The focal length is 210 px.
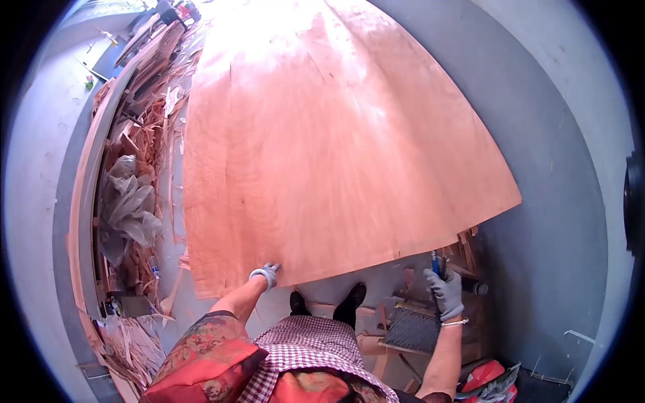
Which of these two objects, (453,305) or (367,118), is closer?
(453,305)

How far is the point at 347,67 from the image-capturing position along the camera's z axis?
26.13 inches

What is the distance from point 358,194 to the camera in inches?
25.61

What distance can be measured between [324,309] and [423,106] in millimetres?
1149

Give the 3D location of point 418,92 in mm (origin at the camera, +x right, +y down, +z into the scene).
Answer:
(391, -460, 710)

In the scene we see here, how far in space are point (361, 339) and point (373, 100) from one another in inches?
50.15

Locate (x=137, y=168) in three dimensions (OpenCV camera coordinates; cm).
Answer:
(-177.0, -32.6, 133.8)

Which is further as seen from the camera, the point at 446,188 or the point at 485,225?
the point at 485,225

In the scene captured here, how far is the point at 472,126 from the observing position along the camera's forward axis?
0.654 metres

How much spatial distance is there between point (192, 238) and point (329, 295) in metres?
0.791

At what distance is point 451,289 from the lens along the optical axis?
1.133ft

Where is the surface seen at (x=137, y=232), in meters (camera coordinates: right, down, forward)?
(-1.771, 0.276, 1.351)

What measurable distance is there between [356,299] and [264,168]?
0.852 metres

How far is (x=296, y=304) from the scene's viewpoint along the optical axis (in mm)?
1109

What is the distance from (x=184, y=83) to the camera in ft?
6.363

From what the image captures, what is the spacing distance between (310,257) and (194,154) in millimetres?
700

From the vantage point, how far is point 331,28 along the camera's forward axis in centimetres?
71.5

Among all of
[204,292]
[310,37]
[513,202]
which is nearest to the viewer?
[513,202]

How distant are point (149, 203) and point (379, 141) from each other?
199.0 cm

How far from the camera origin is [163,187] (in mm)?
1533

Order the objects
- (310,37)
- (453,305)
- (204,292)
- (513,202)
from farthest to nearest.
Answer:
(310,37), (204,292), (513,202), (453,305)

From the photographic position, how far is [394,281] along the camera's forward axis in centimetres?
109.9
